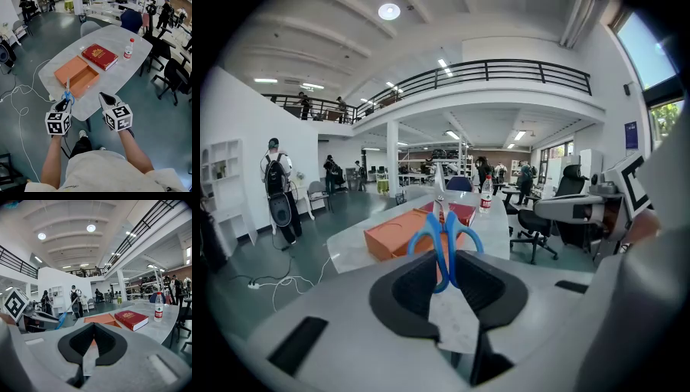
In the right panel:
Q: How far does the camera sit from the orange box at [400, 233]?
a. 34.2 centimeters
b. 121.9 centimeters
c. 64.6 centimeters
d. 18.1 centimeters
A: a. 34.2 centimeters
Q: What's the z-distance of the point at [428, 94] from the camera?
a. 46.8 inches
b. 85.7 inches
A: b. 85.7 inches
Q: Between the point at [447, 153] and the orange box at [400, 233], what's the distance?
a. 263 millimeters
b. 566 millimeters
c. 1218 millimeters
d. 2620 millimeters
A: d. 2620 millimeters
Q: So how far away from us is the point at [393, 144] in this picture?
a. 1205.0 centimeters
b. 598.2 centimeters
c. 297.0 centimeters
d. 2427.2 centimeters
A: c. 297.0 centimeters
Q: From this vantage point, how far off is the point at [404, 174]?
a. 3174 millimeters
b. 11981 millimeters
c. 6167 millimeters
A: a. 3174 millimeters
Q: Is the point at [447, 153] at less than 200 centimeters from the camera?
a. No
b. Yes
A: a. No
